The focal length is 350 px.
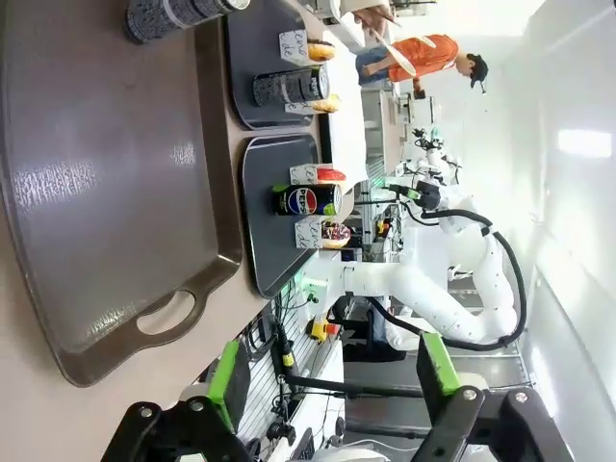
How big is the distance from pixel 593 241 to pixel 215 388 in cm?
374.9

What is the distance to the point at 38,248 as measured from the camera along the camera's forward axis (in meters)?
0.207

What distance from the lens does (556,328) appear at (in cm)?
320.2

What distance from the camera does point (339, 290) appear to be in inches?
46.36

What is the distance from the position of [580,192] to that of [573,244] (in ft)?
1.897

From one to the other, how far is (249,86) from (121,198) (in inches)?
11.76

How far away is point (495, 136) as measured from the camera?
418.5cm

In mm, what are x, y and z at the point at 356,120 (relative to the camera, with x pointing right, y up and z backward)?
(144, 341, -990)

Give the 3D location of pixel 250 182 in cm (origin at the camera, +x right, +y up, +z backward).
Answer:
(-8.5, 8.0, -51.2)

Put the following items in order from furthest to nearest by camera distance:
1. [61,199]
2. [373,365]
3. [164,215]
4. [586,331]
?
[373,365] > [586,331] > [164,215] > [61,199]

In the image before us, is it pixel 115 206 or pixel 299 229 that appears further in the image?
pixel 299 229

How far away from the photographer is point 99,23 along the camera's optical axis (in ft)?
0.763

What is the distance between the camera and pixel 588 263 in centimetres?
266.2

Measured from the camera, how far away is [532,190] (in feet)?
12.890

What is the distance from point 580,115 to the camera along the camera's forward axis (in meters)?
2.623

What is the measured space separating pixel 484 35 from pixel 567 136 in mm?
1656

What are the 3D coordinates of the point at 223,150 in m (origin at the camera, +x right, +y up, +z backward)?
(-0.104, 0.105, -0.414)

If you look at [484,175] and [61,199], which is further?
[484,175]

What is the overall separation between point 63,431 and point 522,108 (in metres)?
5.045

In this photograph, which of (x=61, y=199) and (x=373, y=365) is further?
(x=373, y=365)

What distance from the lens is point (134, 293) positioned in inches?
11.94

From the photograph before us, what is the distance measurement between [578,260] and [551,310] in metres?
0.809

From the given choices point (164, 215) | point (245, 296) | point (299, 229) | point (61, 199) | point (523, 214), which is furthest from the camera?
point (523, 214)
